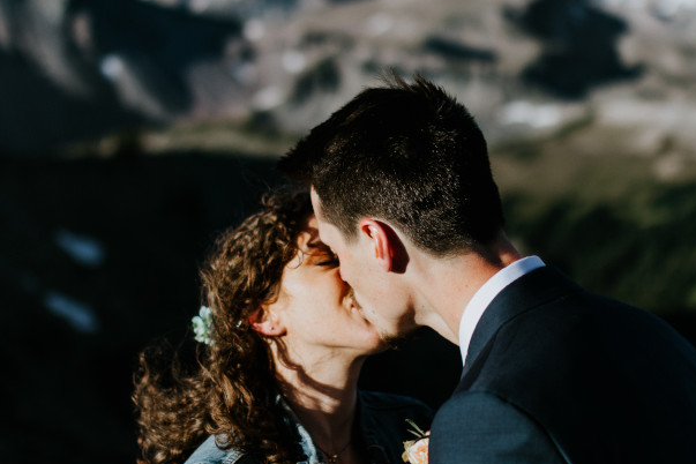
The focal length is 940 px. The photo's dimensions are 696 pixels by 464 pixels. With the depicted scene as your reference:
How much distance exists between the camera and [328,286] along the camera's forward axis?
372 cm

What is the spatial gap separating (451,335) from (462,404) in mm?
719

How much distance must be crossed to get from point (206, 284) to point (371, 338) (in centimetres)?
90

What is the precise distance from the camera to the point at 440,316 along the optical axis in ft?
11.1

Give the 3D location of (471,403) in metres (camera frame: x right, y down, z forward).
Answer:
(0.35, 0.49, 2.71)

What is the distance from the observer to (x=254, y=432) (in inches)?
144

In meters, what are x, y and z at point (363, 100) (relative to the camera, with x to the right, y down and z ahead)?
(0.05, -0.47, 3.36)

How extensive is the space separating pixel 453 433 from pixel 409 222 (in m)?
0.77

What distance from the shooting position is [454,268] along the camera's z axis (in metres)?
3.23

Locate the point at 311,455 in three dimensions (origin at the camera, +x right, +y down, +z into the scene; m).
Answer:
(-0.15, 0.88, 3.75)

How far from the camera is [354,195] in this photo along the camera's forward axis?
10.7ft

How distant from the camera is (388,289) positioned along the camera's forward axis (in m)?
3.40

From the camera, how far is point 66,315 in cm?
5576

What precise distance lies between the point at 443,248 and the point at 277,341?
1027 mm

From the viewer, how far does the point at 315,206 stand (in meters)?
3.52

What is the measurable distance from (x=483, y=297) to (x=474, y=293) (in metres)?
0.05

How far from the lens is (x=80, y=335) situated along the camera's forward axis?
179 feet
